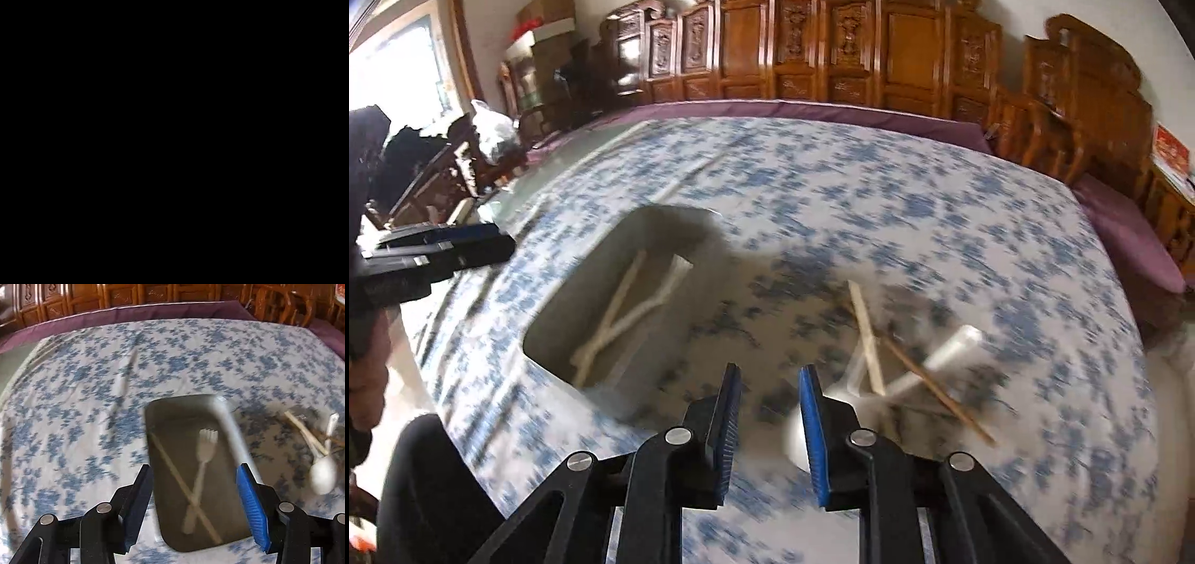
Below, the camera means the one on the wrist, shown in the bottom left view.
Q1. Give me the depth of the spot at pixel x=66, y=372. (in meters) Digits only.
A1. 0.443

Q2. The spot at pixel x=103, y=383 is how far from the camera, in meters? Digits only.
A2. 0.408

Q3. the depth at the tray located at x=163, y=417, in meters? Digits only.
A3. 0.313

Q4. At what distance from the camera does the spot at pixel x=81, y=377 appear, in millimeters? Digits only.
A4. 426

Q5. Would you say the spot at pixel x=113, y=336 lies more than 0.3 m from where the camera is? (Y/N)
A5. Y

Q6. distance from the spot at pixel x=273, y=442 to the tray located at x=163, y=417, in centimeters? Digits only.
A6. 18.4

